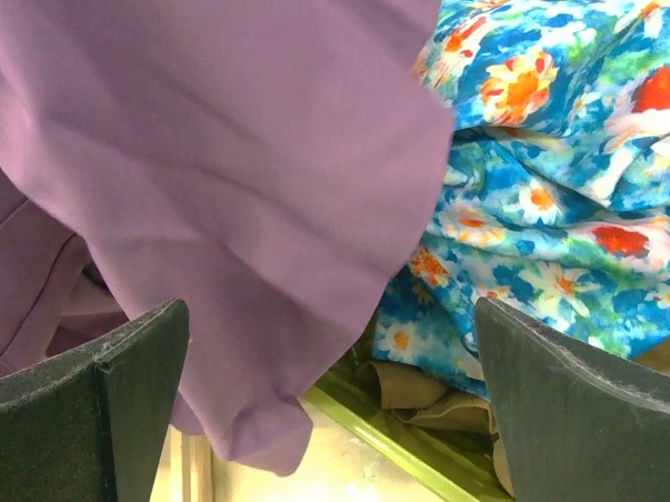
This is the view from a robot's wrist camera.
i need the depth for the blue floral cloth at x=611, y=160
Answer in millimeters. 227 millimeters
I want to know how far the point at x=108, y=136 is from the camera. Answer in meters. 0.161 meters
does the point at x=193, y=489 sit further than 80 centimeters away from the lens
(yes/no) no
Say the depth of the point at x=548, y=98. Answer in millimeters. 218 millimeters
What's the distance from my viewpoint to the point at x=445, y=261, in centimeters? 26.3 centimeters
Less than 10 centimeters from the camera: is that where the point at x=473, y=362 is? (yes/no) no
